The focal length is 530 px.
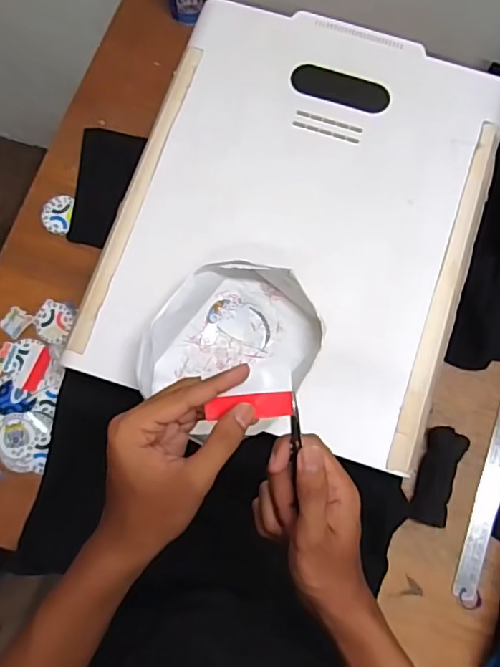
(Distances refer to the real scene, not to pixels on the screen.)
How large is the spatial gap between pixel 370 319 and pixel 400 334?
3.7 cm

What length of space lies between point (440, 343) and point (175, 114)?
16.29 inches

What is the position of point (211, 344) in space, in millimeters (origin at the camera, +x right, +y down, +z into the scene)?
(-41, 12, 569)

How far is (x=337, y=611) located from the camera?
1.192ft

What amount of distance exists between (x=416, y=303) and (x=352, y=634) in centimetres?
34.6

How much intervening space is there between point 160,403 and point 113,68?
0.70m

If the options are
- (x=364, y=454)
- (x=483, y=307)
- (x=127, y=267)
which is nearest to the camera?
(x=364, y=454)

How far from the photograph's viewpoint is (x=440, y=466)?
2.249ft

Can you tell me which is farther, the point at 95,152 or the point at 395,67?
the point at 95,152

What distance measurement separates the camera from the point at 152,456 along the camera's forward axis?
351 mm

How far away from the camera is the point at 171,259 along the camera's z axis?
0.60 metres

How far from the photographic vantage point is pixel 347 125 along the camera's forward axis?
2.084 ft

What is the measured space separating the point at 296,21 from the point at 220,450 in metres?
0.58

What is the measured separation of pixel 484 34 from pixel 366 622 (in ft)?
2.73

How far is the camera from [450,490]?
682mm

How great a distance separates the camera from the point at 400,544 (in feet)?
2.22

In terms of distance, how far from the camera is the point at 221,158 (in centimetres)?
62.7

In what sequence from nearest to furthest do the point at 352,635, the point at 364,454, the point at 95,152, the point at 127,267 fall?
the point at 352,635
the point at 364,454
the point at 127,267
the point at 95,152

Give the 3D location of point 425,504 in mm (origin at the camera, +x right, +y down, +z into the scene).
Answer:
(230, 223, 679)

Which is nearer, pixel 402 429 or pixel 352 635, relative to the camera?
pixel 352 635

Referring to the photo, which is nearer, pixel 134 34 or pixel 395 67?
pixel 395 67

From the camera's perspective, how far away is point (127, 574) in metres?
0.35

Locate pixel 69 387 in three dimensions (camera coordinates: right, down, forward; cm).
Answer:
(-24.1, 7.2, 70.6)
